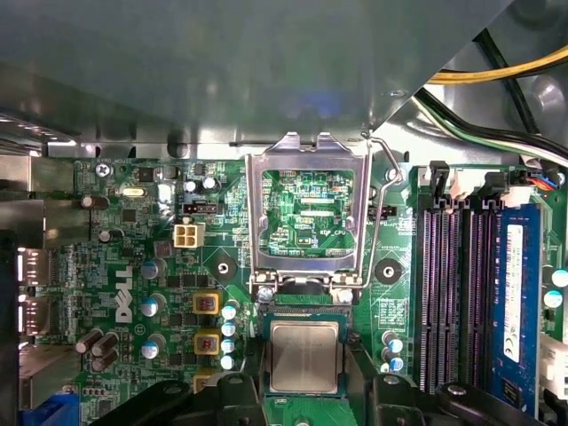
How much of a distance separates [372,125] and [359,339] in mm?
94

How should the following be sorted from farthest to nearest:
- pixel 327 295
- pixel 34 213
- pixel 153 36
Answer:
pixel 327 295 → pixel 34 213 → pixel 153 36

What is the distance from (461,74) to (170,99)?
0.338ft

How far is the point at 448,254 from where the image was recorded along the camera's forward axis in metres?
0.153

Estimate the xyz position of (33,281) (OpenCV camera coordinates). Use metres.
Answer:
(-0.113, 0.029, 0.156)

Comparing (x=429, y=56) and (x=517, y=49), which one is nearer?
(x=429, y=56)

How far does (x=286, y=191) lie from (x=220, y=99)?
0.215 ft

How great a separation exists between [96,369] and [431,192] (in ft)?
0.537

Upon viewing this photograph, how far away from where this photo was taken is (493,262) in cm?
15.0

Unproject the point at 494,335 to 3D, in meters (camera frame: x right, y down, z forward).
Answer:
(0.090, 0.051, 0.149)

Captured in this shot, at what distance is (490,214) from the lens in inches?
5.92

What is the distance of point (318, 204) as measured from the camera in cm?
15.9

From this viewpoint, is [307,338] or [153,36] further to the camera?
[307,338]

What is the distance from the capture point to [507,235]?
14.2 centimetres

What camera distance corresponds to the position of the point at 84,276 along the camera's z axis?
16.2 cm

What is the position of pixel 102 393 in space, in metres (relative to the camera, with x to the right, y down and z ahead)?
(-0.085, 0.082, 0.162)

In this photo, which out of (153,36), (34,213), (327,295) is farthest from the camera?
(327,295)

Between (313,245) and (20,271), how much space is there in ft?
0.431

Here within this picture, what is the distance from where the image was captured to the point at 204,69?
0.079 meters

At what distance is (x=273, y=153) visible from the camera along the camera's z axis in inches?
5.21

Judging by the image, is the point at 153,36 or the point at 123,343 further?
the point at 123,343

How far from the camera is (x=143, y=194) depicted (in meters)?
0.160

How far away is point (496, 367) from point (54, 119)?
0.660ft
